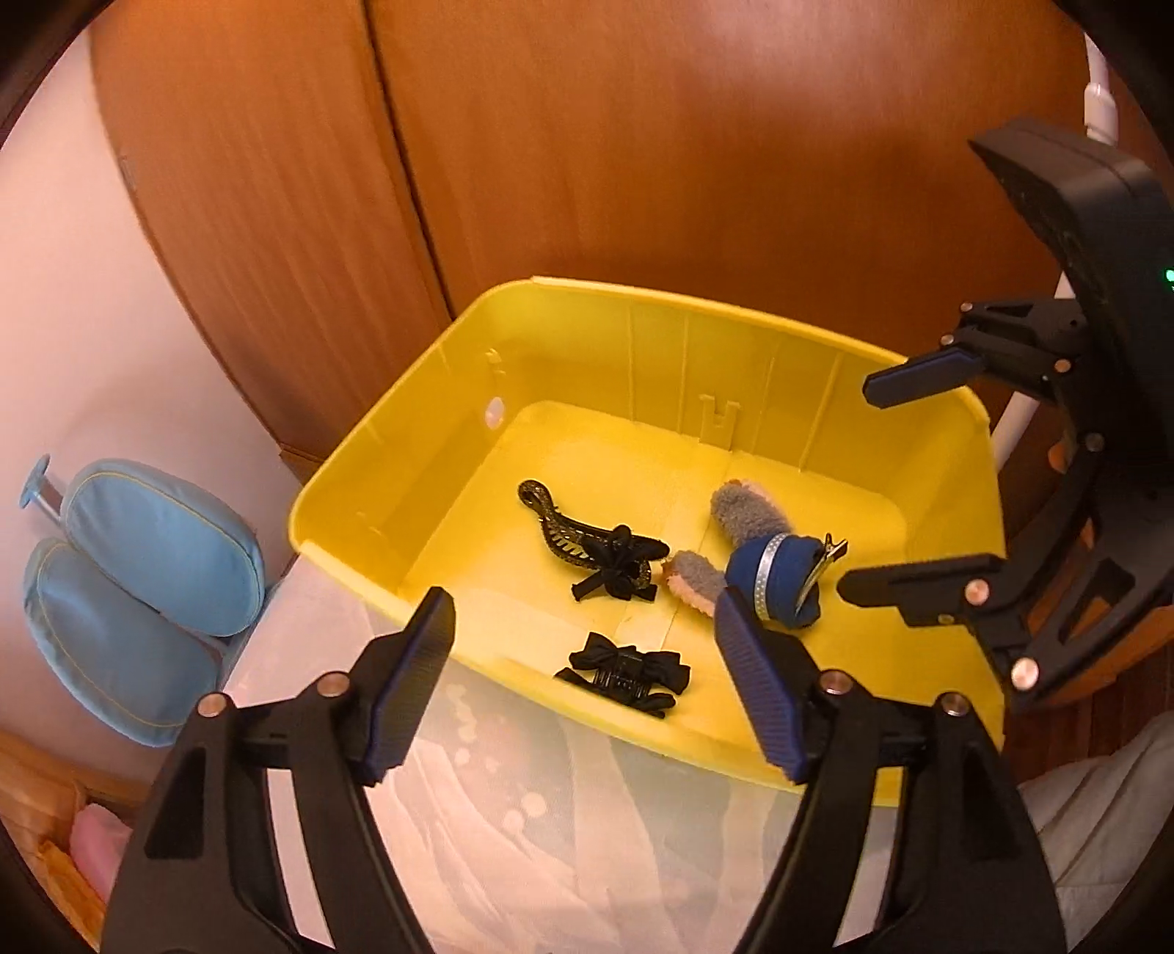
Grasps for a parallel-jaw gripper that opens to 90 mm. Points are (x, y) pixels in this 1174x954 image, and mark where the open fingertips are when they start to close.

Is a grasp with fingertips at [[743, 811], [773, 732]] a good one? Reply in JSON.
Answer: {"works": false, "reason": "off_balance"}

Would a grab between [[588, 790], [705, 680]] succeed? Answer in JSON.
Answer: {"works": true}

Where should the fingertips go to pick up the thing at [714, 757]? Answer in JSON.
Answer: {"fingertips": [[595, 762], [630, 685]]}

